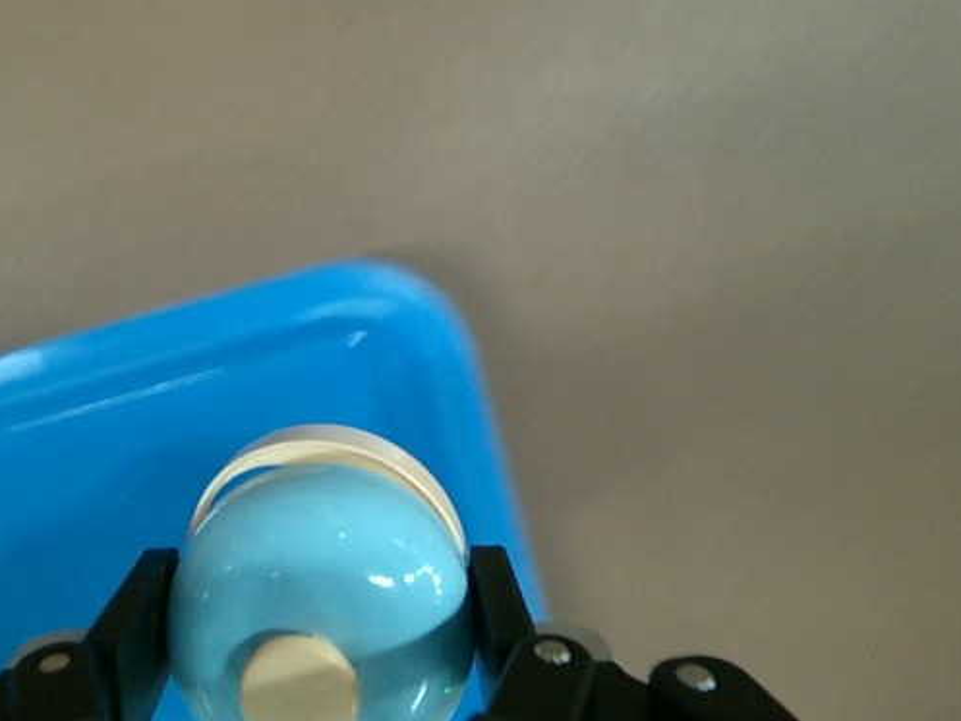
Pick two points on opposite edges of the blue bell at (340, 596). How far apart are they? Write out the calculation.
True span: about 5.3 cm
Edge pixels: (173, 596), (468, 596)
Span in the image = 468 - 173 = 295 px
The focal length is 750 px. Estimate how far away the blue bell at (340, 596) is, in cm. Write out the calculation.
Distance from the camera = focal length * true span / span in the image = 750 * 5.3 / 295 = 13.5 cm
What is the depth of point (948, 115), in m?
0.248
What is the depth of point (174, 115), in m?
0.239
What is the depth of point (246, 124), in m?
0.240
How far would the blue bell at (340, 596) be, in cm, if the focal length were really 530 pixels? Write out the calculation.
Distance from the camera = focal length * true span / span in the image = 530 * 5.3 / 295 = 9.5 cm
